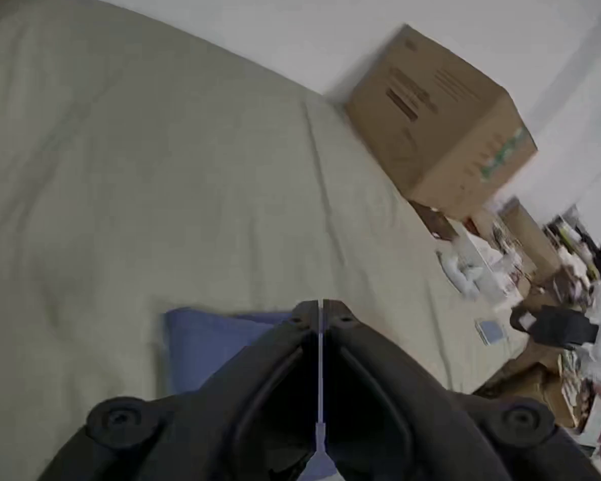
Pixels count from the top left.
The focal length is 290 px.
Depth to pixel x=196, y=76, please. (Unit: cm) Maybe 61.8 cm.
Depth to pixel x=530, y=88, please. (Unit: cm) Maybe 143.2 cm.
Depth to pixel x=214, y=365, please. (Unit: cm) Maybe 27.4 cm.
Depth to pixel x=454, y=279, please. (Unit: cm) Maybe 73.9 cm.
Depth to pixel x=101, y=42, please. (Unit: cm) Maybe 46.2 cm.
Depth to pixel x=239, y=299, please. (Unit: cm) Maybe 34.7 cm.
